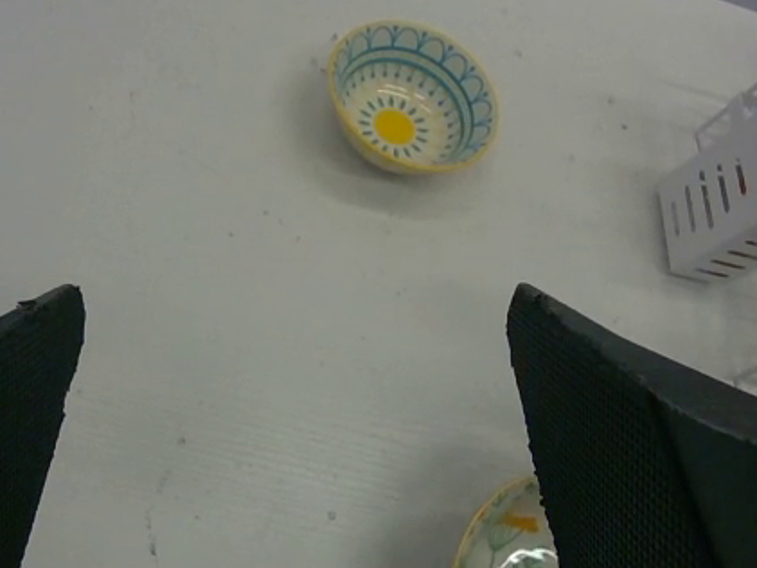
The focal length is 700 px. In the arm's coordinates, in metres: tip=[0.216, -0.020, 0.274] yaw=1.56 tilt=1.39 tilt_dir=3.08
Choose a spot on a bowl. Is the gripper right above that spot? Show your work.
Bowl: at (416, 106)
Where the gripper would land: (185, 517)
Gap right in the picture ~ 0.141 m
Gap up in the picture ~ 0.287 m
Picture right, in the arm's axes = (cos(yaw), sin(yaw)) = (cos(1.56), sin(1.56)) = (0.011, 1.000)
Picture up, in the arm's axes = (-sin(yaw), cos(yaw)) = (-1.000, 0.011)
Move = gap right * picture right + gap up * picture up = 0.141 * (0.011, 1.000) + 0.287 * (-1.000, 0.011) = (-0.285, 0.144) m
Target = tip + move = (0.216, -0.020) + (-0.285, 0.144) = (-0.069, 0.124) m
Length of the move = sqrt((-0.285)**2 + 0.144**2) = 0.319 m
Lined up (within 0.02 m)? 0.319 >= 0.02, so no
